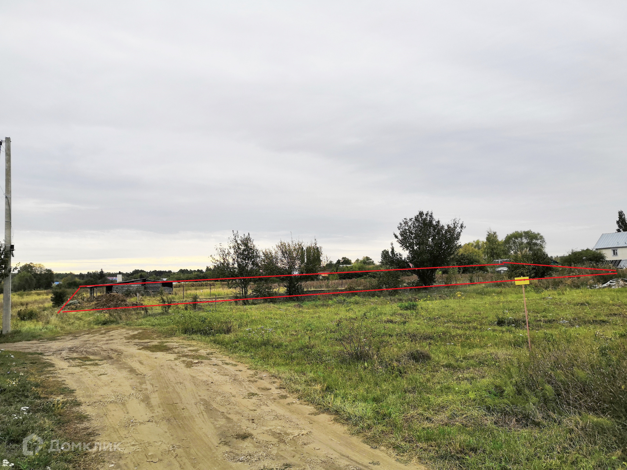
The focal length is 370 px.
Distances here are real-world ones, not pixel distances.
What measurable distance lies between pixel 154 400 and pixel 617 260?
221 feet

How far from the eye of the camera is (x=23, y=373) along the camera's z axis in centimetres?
761

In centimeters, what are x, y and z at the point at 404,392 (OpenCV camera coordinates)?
(158, 272, 639)

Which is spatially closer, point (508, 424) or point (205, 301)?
point (508, 424)

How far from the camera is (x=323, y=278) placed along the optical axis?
36688 millimetres

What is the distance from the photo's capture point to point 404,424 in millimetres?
5156

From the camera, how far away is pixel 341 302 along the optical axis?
72.5ft

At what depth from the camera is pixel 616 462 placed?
12.5ft

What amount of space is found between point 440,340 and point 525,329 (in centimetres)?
287

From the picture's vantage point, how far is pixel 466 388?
630 cm

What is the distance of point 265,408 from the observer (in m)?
5.98

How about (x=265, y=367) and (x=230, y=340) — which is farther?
(x=230, y=340)

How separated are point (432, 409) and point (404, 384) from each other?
1.11 m

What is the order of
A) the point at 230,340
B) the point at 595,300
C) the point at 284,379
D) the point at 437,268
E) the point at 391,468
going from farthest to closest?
1. the point at 437,268
2. the point at 595,300
3. the point at 230,340
4. the point at 284,379
5. the point at 391,468

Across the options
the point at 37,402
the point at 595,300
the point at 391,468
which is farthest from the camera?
the point at 595,300

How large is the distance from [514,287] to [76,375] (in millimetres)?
24213

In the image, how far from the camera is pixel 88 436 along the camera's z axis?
4.93 m

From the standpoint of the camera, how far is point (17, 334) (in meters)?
14.1

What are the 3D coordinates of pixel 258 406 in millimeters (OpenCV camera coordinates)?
(-915, 2828, 6090)

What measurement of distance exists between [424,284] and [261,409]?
2497cm

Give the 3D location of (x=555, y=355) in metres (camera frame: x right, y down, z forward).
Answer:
(3.92, 1.96, 5.98)

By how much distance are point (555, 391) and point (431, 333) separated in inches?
232
